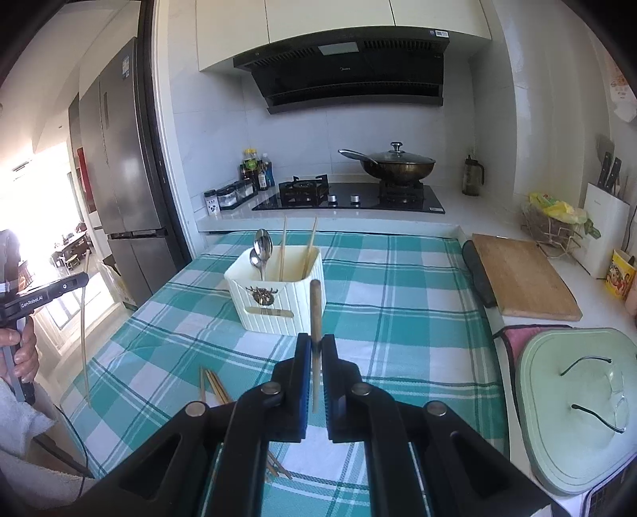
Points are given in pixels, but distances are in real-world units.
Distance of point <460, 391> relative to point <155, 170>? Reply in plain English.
The distance is about 120.4 centimeters.

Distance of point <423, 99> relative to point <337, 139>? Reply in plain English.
The distance is about 51.5 centimeters.

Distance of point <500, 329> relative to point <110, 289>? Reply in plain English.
The distance is about 308.4 centimeters.

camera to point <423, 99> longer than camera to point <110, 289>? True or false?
false

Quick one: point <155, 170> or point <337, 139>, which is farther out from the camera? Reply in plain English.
The more distant is point <337, 139>.

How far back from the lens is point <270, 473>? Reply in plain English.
About 23.7 centimeters.

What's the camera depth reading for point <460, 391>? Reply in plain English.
It's 29.7 centimeters away.

